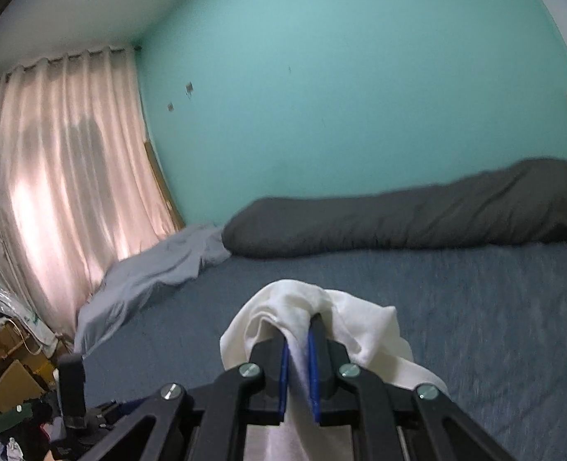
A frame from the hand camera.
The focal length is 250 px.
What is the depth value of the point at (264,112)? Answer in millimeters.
1328 mm

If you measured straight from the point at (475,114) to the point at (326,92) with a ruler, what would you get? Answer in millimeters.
715 mm

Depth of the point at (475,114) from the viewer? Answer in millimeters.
771 mm

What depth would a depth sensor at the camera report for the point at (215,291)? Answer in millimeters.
1047 mm

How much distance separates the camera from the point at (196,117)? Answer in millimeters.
1610 mm

